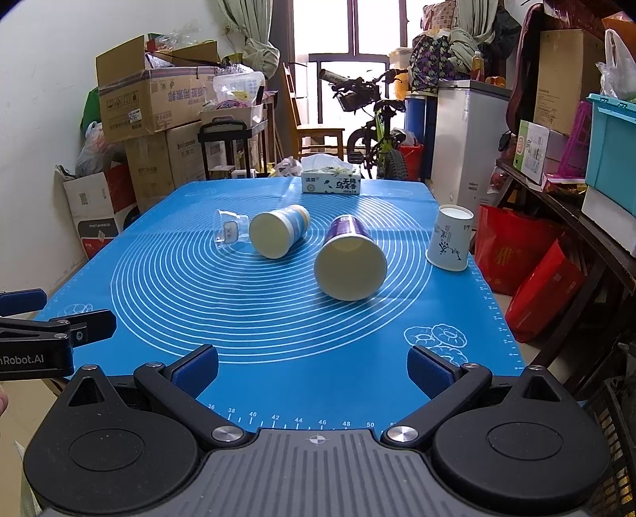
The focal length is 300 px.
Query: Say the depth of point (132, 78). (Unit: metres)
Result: 0.654
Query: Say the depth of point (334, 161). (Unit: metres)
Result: 0.613
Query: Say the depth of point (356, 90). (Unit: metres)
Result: 1.369
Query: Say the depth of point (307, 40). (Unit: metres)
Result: 2.287
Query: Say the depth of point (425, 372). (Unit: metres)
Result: 0.114
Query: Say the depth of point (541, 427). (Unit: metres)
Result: 0.048
